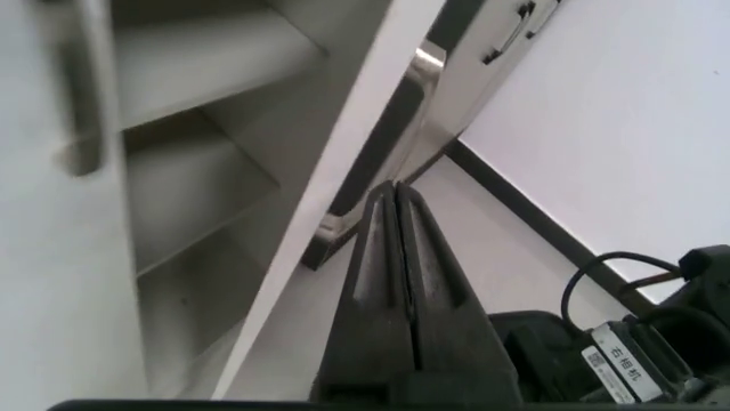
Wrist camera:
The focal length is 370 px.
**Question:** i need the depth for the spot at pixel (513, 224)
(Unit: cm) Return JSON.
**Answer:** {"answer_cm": 103.5}

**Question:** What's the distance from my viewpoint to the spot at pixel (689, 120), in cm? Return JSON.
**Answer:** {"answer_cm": 72.5}

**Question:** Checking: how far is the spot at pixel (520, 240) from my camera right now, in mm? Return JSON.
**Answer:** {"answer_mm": 1012}

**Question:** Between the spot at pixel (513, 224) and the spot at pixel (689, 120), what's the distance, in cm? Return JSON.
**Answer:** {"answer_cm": 44.1}

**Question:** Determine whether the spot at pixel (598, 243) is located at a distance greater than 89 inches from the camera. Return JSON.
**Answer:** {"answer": false}

